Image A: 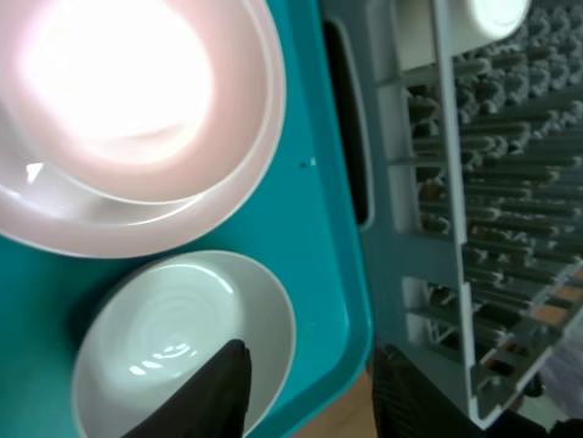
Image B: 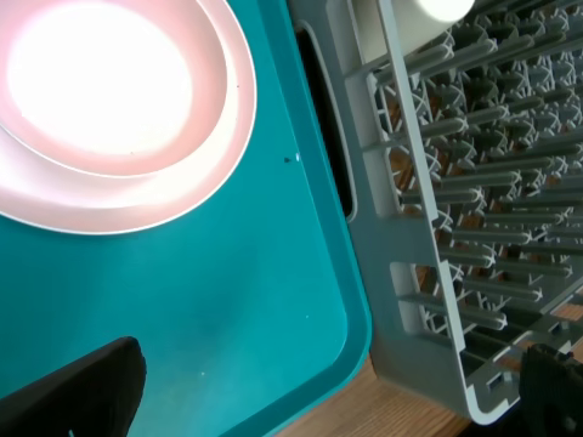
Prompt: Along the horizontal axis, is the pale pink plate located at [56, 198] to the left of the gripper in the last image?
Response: Yes

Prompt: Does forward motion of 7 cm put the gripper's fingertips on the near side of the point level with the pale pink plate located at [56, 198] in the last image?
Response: Yes

